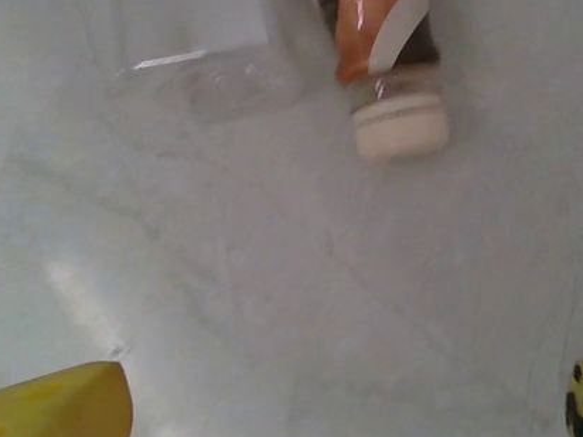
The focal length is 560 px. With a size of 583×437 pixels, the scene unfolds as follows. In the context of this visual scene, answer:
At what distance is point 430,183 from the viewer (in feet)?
0.67

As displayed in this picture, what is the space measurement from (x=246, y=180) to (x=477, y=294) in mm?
97

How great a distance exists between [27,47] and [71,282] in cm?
10.5

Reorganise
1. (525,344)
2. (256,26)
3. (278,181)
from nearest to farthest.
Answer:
(256,26) → (525,344) → (278,181)

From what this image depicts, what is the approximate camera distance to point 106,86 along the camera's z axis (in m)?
0.24

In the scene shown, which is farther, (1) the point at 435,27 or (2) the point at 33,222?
(2) the point at 33,222

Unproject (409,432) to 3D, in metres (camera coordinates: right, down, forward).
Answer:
(0.042, 0.075, 0.198)

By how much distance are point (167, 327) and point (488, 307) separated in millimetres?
121

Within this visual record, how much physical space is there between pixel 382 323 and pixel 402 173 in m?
0.06

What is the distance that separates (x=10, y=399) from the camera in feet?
0.27

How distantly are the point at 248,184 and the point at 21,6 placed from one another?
0.439 feet

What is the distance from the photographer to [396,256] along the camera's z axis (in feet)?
0.67

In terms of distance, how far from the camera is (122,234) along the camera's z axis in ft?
0.75

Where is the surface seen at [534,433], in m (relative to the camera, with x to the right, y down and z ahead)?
(0.084, 0.074, 0.190)

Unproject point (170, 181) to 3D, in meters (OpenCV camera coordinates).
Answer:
(-0.048, -0.015, 0.226)

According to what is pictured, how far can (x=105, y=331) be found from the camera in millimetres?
225

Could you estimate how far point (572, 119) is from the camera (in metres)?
0.20

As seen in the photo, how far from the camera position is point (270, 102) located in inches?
8.71

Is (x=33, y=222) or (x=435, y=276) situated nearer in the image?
(x=435, y=276)

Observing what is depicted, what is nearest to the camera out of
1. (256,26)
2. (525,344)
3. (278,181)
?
(256,26)

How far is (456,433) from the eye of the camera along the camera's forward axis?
195 millimetres

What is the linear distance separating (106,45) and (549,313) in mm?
206

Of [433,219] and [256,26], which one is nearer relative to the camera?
[256,26]
